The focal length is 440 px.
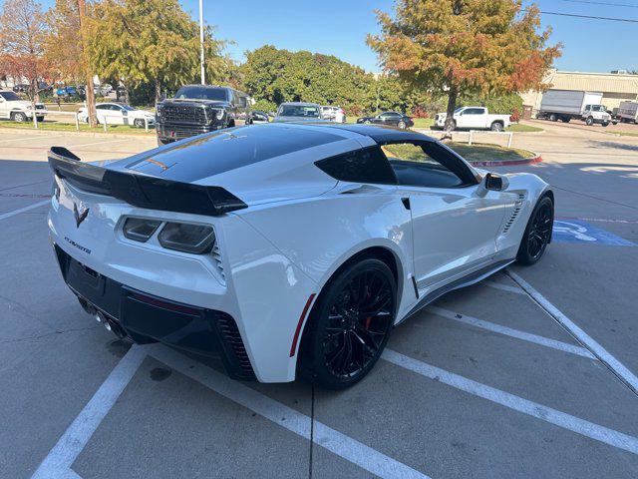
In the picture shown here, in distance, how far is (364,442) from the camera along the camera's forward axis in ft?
7.47

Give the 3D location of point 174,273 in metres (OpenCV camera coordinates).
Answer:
(-0.67, 0.16, 2.05)

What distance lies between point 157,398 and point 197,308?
879mm

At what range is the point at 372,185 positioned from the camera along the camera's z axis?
2723mm

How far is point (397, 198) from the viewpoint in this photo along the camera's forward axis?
2.82 metres

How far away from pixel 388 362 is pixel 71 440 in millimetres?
1887

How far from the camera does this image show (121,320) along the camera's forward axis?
7.43 feet

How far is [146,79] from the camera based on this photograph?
1065 inches

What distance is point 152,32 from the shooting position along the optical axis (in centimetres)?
2617

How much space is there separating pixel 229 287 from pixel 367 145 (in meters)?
1.43

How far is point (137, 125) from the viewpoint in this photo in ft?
82.5

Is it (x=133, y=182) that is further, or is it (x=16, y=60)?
(x=16, y=60)

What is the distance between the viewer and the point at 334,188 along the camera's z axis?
2.48 m

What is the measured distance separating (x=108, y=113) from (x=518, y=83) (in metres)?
21.1

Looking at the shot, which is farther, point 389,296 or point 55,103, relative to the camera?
point 55,103

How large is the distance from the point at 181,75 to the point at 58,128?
1063cm

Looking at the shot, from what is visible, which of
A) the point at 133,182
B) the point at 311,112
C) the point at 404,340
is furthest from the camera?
the point at 311,112

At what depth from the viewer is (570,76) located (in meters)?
63.4

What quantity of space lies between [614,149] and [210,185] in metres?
24.3

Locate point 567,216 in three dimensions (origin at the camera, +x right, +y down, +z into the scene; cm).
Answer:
(413, -39, 736)

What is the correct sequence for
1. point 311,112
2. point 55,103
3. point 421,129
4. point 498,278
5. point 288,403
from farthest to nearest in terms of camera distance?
point 55,103 > point 421,129 > point 311,112 > point 498,278 > point 288,403

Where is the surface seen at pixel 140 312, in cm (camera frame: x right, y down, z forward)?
(-88, 36, 217)

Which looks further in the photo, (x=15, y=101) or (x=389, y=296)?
(x=15, y=101)
